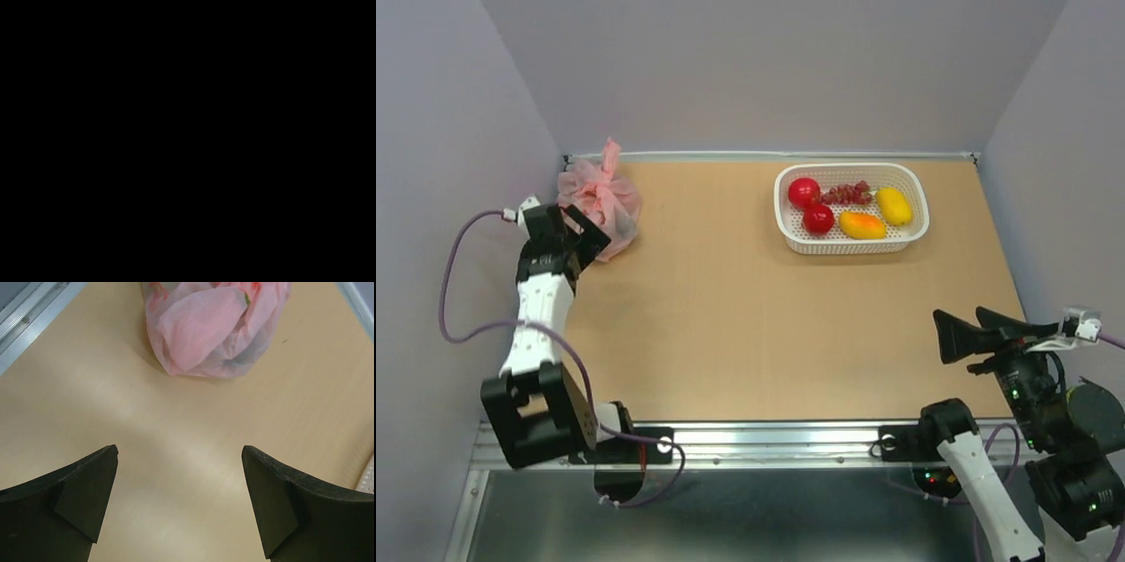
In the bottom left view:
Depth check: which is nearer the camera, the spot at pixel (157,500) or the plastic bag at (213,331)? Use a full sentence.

Of the spot at pixel (157,500) and the plastic bag at (213,331), the lower depth value goes to the plastic bag at (213,331).

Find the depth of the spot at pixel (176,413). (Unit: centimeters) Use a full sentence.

From where the picture was taken, the spot at pixel (176,413) is about 30.8cm away.

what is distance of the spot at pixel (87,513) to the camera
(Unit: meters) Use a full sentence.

Along the camera's viewing axis, the spot at pixel (87,513) is 0.107m out.

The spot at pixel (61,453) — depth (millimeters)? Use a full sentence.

The distance from the camera to the spot at pixel (61,453) is 259mm.

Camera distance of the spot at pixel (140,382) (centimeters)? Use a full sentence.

The distance from the camera to the spot at pixel (140,382) is 29.1cm.

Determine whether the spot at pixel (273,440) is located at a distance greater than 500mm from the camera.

no

